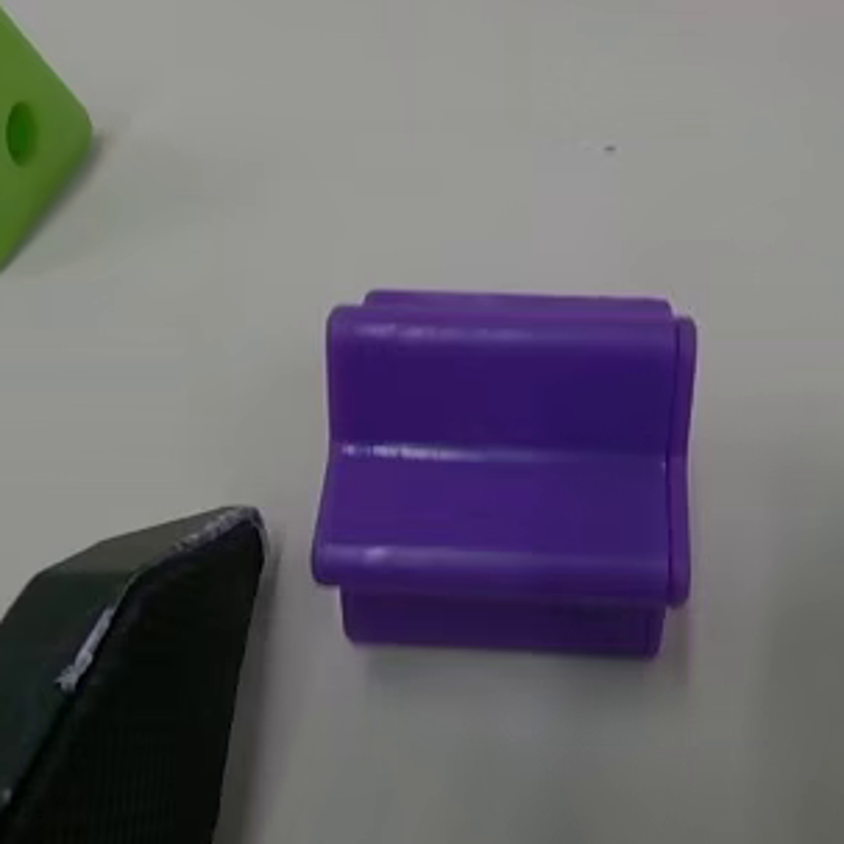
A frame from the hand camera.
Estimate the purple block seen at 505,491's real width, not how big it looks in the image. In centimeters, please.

3.2 cm.

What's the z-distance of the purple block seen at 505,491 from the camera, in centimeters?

9.5 cm.

